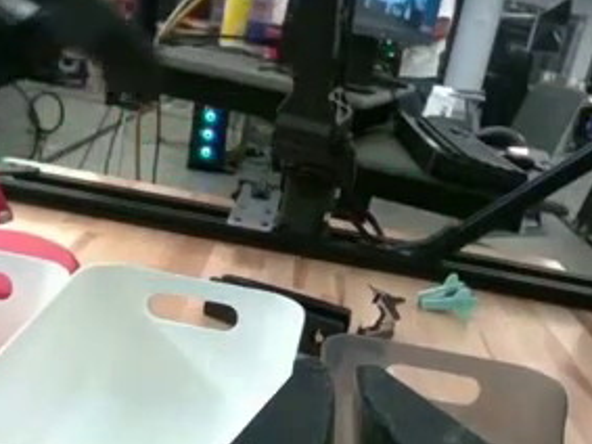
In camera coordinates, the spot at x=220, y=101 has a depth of 116 centimetres.
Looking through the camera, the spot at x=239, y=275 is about 69 centimetres away.
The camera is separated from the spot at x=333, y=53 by 66 centimetres.
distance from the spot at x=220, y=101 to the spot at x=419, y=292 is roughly 57 centimetres
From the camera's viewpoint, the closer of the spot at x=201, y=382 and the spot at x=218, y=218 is the spot at x=201, y=382.
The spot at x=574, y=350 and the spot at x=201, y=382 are 41 centimetres apart.
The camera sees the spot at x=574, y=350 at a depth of 67 centimetres.
